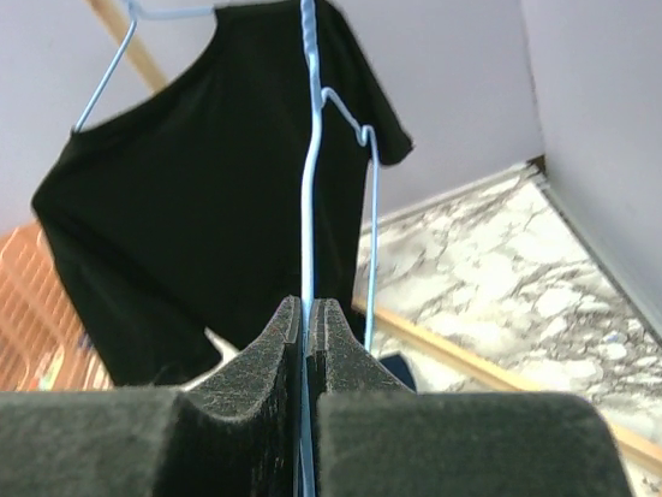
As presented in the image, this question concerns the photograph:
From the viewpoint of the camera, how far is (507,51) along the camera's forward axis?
28.59 inches

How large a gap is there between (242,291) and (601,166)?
510 millimetres

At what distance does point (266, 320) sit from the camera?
66.5cm

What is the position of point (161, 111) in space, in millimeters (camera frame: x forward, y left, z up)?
(489, 176, 142)

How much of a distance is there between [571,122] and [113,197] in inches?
24.14

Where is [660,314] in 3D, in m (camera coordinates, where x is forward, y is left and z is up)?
(0.564, -0.397, -0.080)

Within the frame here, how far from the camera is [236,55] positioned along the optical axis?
1.662 feet

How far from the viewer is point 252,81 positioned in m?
0.523

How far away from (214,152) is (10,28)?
38.6 centimetres

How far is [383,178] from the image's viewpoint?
0.852 metres

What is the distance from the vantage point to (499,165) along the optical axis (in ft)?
2.807

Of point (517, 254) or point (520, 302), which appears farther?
point (517, 254)

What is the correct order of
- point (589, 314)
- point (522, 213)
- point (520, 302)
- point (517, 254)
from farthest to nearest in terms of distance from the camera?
point (522, 213) → point (517, 254) → point (520, 302) → point (589, 314)

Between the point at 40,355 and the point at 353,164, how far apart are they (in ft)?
2.317

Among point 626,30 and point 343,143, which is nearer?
point 626,30

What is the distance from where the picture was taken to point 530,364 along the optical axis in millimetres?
582

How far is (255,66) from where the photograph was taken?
0.521 m

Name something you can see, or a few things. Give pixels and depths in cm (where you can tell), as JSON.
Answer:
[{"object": "empty hanger", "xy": [308, 197]}, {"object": "black t-shirt", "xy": [209, 235], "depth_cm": 56.9}]
